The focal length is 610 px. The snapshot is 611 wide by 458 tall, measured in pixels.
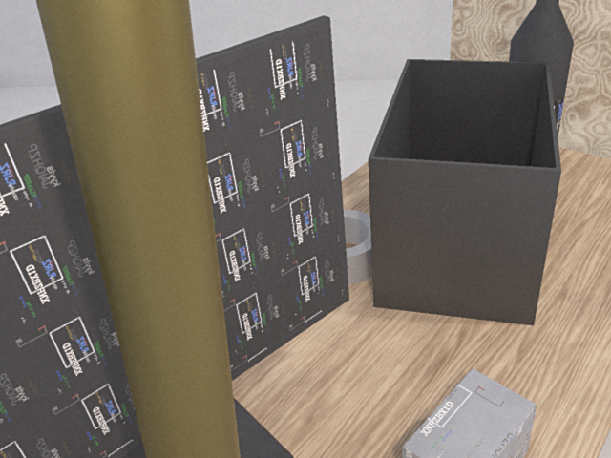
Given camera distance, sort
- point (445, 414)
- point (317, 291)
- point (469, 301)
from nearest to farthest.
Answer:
point (445, 414) < point (317, 291) < point (469, 301)

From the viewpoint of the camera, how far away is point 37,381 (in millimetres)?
449

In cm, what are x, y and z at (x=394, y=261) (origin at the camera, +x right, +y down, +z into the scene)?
(10.8, 4.0, 73.0)

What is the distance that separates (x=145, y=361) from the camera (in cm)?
29.0

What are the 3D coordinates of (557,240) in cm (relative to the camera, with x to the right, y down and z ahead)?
(36.3, 1.7, 85.8)

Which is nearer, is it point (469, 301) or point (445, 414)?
point (445, 414)

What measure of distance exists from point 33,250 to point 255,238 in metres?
0.185

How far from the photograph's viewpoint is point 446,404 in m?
0.559

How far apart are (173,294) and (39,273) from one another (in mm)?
189

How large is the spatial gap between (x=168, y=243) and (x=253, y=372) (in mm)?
487

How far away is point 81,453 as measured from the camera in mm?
504

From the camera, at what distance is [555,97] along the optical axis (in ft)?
2.863

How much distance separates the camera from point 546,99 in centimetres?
77.0

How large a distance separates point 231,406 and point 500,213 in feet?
1.368

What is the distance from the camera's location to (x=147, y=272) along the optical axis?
0.260 m

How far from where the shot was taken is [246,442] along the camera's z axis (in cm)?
62.7

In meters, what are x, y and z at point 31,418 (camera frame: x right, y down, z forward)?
(-0.201, 0.140, 0.458)

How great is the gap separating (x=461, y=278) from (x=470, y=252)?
0.041 meters

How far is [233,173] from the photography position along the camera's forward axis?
1.606 ft

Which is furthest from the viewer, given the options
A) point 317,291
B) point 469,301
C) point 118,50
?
point 469,301

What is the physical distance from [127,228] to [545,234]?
522 millimetres

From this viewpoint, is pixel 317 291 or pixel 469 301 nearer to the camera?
pixel 317 291
